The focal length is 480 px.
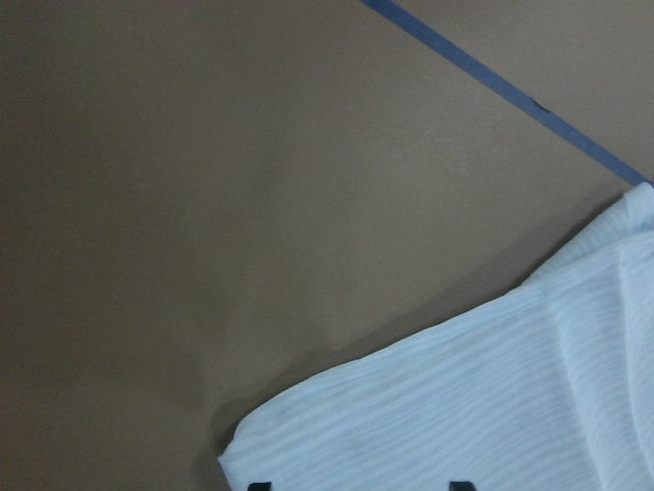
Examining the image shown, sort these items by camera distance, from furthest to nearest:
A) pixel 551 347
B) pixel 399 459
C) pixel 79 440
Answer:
pixel 551 347
pixel 399 459
pixel 79 440

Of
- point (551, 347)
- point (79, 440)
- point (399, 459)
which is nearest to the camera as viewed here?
point (79, 440)

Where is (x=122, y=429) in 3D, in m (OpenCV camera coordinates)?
(-0.070, 0.062, 0.162)

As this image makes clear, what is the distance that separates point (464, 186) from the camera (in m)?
0.202

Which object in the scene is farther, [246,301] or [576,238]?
[576,238]

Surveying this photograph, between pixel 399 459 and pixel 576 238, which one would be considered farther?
pixel 576 238

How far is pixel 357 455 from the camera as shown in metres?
0.184

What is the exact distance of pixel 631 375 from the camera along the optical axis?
22.7 centimetres

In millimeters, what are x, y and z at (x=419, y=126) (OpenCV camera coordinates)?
(38, -51, 199)

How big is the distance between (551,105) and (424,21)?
0.072 meters

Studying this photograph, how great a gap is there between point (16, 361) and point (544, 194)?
217 millimetres

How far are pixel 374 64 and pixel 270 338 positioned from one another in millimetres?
117

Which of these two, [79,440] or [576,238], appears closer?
[79,440]

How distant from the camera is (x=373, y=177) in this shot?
7.53 inches

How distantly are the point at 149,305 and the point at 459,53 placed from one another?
0.541 feet

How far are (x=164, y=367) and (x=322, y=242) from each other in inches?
2.88

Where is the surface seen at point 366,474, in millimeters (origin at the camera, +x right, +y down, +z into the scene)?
(15, 88, 185)

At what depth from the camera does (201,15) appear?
0.175 metres

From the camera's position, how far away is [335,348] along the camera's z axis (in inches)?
7.23

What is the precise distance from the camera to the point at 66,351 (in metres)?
0.159

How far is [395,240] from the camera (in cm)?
19.2

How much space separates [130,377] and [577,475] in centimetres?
19.8

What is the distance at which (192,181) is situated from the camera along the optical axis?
172mm
